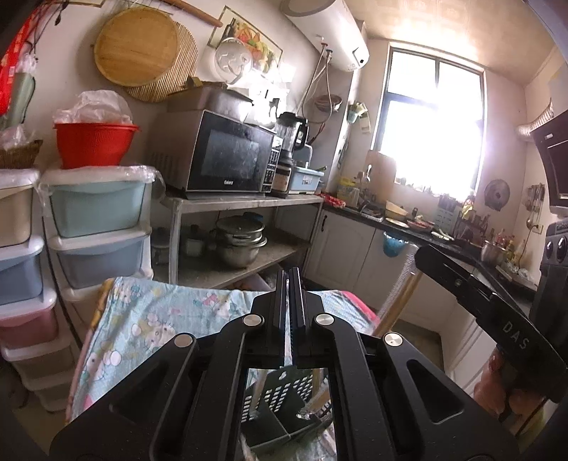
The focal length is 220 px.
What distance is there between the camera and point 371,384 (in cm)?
4.6

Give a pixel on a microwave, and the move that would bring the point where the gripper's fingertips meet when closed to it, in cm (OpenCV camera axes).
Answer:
(231, 156), offset (-18.3, -28.2, 60.0)

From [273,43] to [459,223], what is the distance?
2.022 meters

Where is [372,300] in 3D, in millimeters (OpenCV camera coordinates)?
(668, 555, 1486)

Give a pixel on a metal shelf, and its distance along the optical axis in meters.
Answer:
(248,204), 0.854 meters

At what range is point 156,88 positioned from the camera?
641mm

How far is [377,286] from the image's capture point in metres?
1.451

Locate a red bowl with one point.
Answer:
(94, 145)

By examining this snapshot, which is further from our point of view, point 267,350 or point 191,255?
point 191,255

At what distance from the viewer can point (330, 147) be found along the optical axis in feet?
5.803

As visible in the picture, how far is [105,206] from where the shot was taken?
420 mm

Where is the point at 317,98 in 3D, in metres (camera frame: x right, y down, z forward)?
(0.293, -1.089, 1.615)

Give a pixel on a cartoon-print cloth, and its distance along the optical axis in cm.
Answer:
[159,319], 41.5 cm

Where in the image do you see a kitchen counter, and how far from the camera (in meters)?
(426, 231), 1.451 meters

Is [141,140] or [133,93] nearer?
[133,93]

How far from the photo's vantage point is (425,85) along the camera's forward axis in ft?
5.122

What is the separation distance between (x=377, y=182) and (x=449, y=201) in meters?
0.725

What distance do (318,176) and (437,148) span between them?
1.295 metres

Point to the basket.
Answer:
(280, 396)

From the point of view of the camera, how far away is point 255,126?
785 millimetres

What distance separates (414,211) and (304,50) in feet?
5.363

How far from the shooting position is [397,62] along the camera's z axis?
1650mm

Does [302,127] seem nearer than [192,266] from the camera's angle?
No
